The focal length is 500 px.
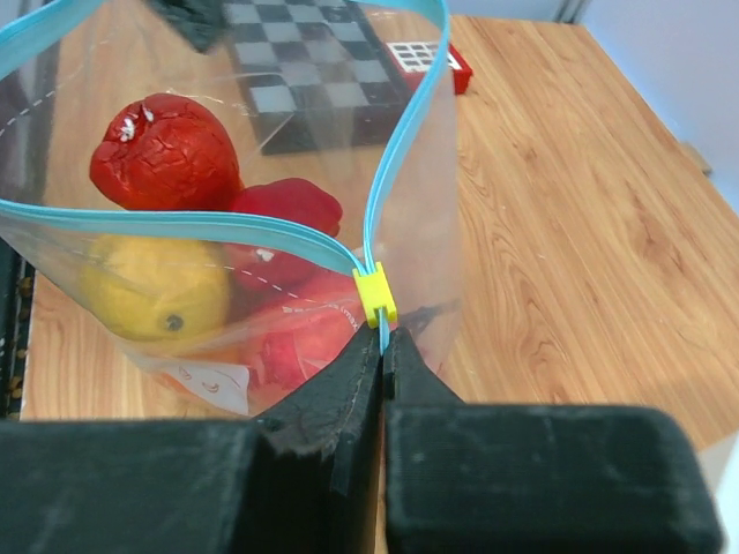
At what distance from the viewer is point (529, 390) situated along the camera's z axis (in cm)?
37.7

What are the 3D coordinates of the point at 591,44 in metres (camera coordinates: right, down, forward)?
(0.340, -0.355, 0.725)

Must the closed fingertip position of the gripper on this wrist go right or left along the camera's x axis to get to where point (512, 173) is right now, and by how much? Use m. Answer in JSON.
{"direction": "right", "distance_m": 0.148}

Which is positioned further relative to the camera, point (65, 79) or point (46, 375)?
point (46, 375)

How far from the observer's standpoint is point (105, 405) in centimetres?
32.2

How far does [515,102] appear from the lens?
1.961ft

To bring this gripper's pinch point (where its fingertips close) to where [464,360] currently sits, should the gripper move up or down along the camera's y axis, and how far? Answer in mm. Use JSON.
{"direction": "down", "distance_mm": 48}

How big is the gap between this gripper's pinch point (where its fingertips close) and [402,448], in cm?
11.6

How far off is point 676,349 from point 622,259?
101 mm

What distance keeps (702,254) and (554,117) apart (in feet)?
0.772

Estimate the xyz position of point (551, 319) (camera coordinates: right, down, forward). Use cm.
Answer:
(15.9, 3.7, 42.0)

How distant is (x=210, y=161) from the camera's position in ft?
0.718

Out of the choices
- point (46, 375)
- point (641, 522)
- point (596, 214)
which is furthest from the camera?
point (596, 214)

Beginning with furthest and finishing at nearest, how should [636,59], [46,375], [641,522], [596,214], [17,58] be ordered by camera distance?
[636,59], [596,214], [46,375], [17,58], [641,522]

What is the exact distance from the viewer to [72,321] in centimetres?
34.9

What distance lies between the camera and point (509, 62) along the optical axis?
65.0 cm

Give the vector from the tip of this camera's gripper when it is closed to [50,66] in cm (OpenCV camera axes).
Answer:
(-12.0, -9.3, 3.6)

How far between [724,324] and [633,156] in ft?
0.770

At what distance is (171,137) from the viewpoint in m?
0.212

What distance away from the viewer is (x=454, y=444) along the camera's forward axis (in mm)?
33

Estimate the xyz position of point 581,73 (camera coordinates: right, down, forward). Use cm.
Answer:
(29.9, -28.7, 67.1)

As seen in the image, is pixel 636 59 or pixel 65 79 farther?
pixel 636 59

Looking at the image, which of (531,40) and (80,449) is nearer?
(80,449)

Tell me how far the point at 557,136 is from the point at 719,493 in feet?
1.516

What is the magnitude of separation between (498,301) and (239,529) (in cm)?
40.2

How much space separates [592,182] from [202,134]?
456mm

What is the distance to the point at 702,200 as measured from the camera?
55.7cm
